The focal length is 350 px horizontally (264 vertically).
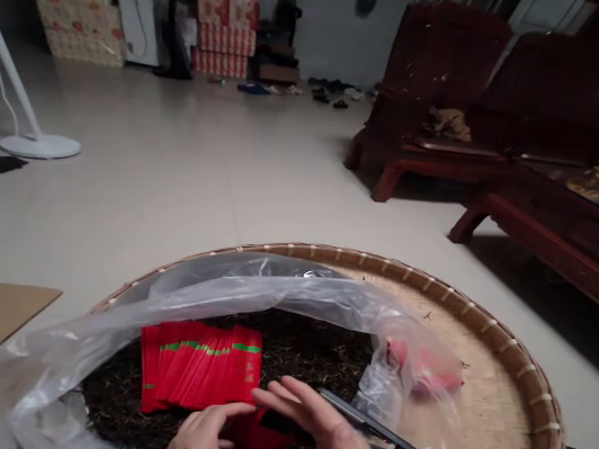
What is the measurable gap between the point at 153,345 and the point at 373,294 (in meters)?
0.272

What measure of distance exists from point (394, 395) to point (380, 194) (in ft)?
6.031

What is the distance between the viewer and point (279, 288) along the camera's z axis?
414 millimetres

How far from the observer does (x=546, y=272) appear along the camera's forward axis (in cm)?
150.0

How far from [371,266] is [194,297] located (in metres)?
0.449

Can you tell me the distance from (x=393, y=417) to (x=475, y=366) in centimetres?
23.1

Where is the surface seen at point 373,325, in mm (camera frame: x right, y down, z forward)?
(96, 171, 426)

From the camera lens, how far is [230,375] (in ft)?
1.233

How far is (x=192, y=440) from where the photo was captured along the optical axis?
0.242 meters

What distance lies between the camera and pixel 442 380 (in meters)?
0.405

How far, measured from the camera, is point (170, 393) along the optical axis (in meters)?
0.330

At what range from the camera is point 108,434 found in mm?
293

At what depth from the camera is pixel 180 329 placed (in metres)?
0.387

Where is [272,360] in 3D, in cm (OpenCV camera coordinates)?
(-3.6, 23.7, 42.3)

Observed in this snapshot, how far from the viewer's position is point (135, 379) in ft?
1.121

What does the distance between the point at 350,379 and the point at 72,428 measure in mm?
320

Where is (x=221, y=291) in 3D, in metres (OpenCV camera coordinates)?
(-0.087, 0.098, 0.382)
